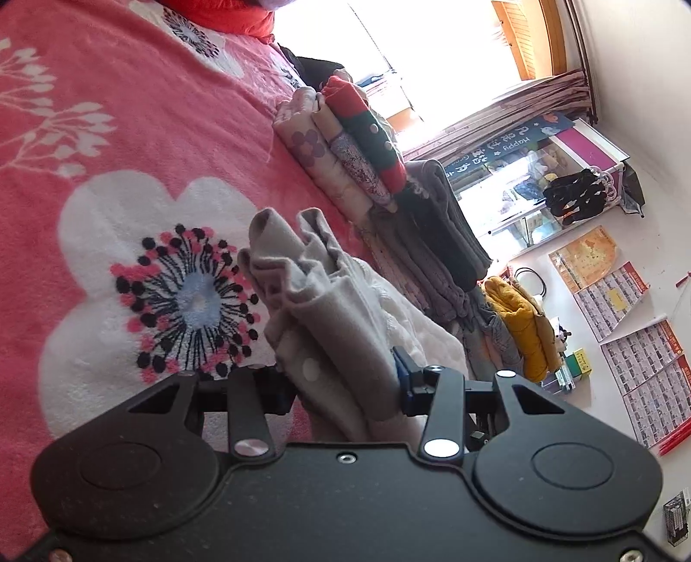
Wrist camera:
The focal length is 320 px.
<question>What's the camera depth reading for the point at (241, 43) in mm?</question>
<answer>around 476 millimeters</answer>
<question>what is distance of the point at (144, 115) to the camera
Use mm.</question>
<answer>around 190 millimeters</answer>
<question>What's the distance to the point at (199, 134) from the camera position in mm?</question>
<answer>around 249 millimeters</answer>
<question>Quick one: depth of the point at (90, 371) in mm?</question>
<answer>around 106 millimeters</answer>
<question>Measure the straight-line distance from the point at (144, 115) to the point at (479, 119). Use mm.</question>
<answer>around 2403 millimeters</answer>
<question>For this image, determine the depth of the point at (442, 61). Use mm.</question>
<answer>around 2735 millimeters</answer>
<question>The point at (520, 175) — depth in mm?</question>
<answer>around 1964 millimeters</answer>
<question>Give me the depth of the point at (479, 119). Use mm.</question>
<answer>around 2031 millimeters</answer>
